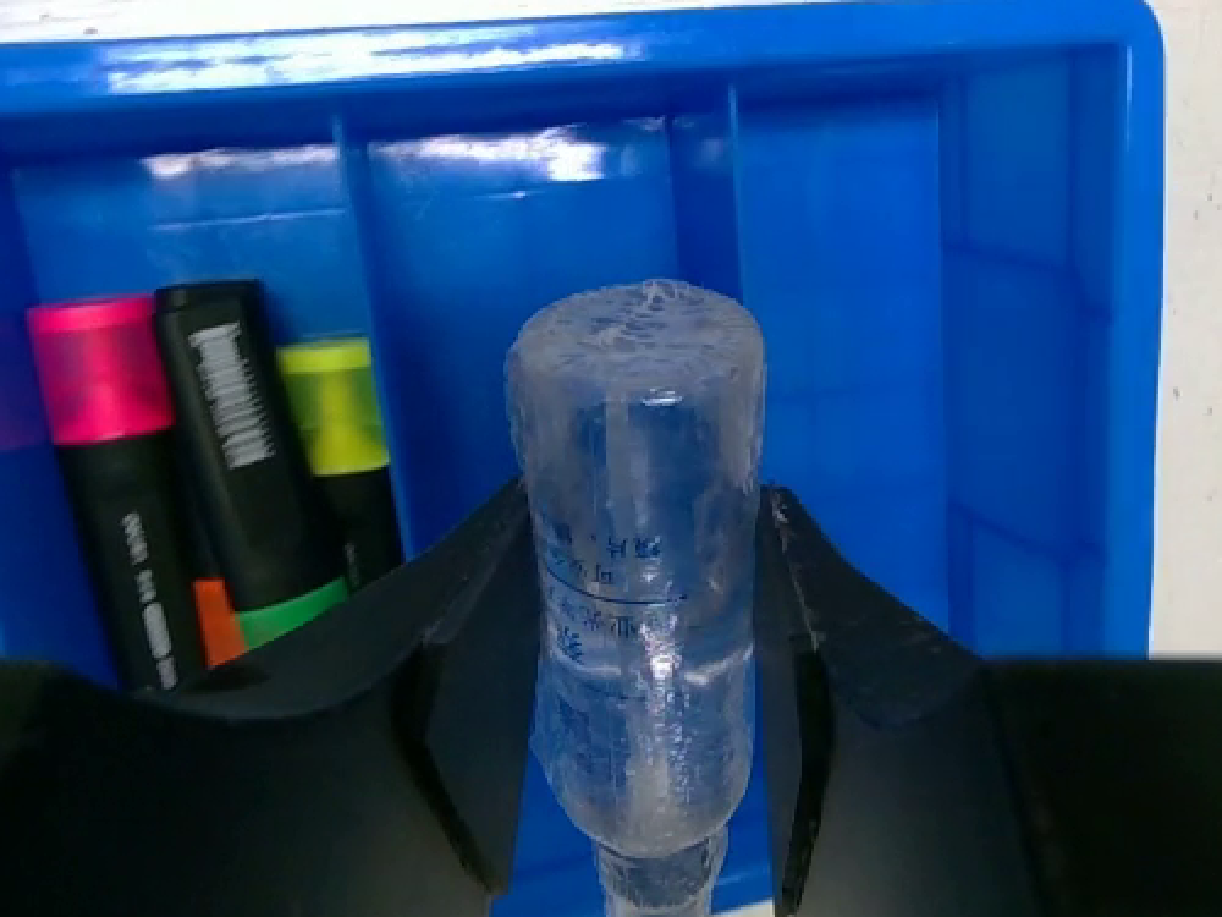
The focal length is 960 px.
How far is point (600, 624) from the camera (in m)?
0.138
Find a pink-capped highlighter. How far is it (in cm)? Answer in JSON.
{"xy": [98, 375], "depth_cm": 22.3}
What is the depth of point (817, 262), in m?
0.282
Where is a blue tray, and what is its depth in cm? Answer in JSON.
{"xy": [1047, 289], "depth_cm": 24.2}
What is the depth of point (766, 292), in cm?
28.0
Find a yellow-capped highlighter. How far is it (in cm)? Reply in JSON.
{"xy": [333, 412], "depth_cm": 23.8}
